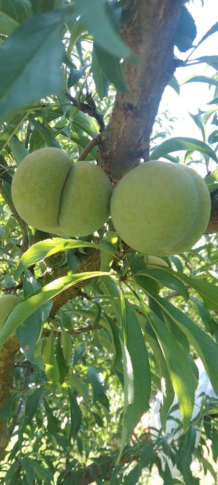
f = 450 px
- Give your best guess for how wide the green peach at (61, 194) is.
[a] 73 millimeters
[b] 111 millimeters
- [a]
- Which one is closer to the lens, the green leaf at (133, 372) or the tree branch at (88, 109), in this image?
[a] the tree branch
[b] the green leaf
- [b]
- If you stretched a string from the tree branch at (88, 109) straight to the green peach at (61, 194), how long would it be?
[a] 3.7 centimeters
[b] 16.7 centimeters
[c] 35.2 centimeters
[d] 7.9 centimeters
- [d]
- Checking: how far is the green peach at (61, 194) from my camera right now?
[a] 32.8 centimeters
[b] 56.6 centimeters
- [a]
